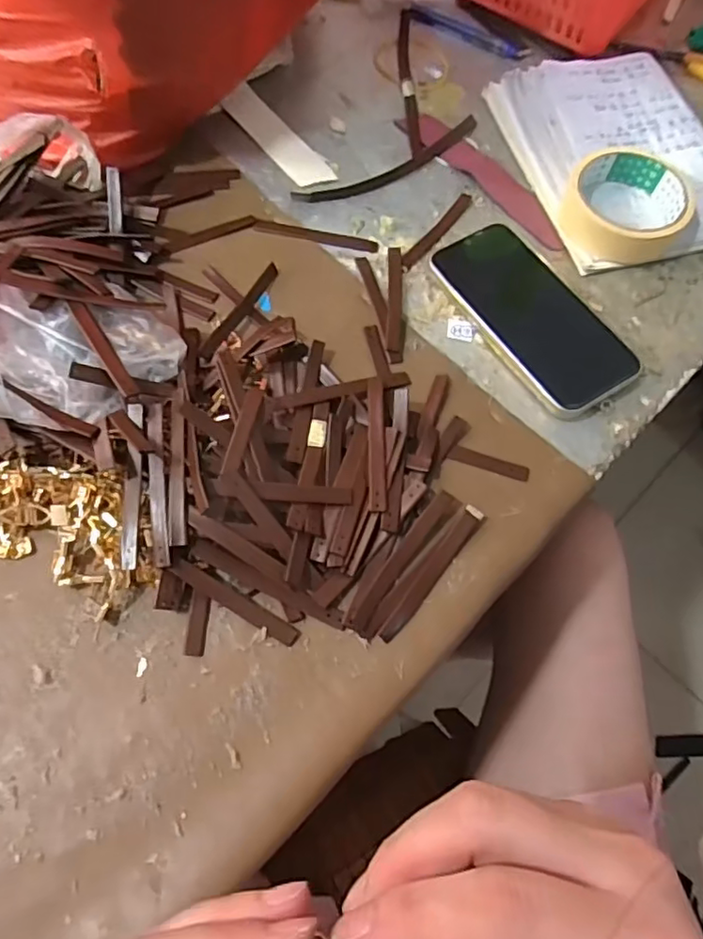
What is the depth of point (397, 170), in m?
0.49
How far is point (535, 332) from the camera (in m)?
0.42
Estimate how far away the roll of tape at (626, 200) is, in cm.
45.8
